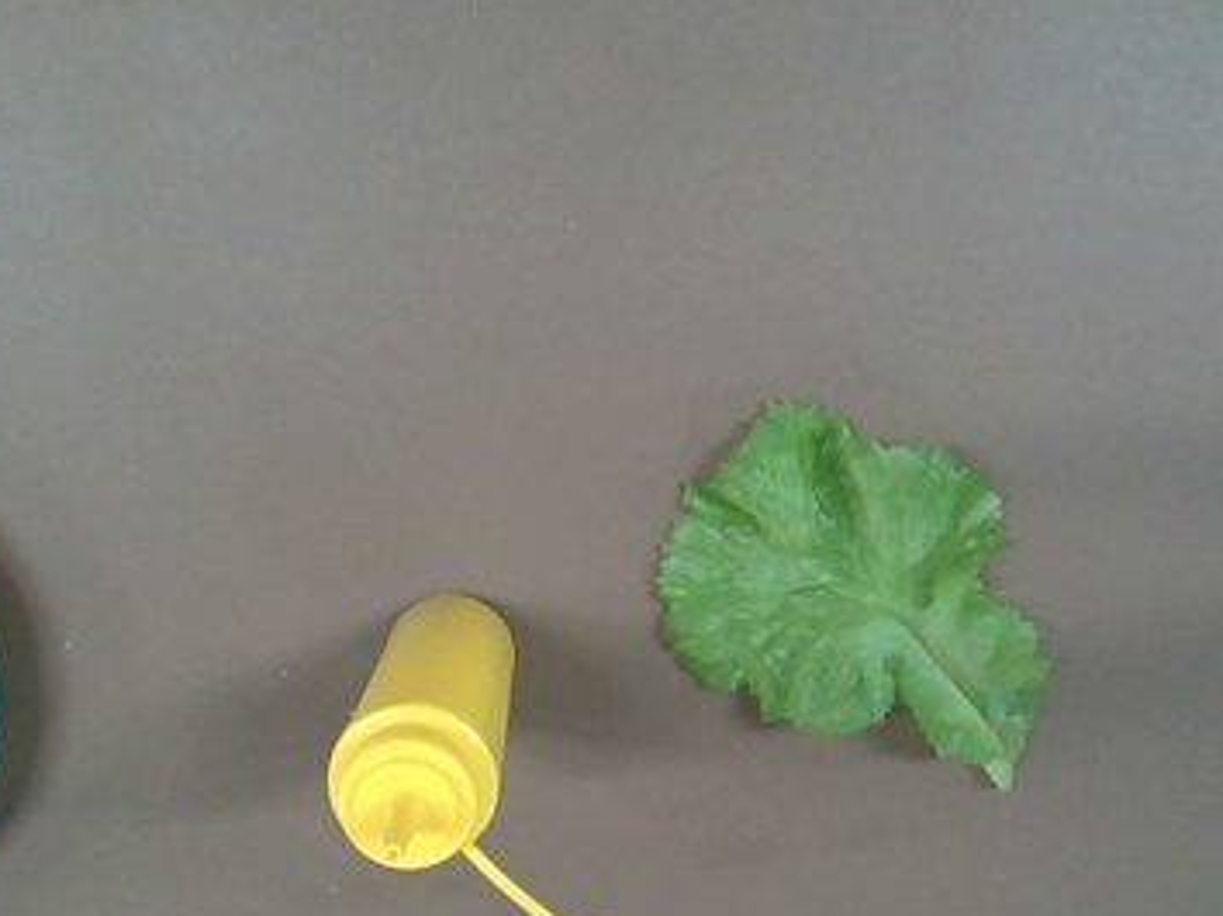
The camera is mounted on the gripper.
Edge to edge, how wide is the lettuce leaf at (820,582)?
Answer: ~14.2 centimeters
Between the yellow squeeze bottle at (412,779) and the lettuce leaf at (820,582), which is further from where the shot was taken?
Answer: the lettuce leaf
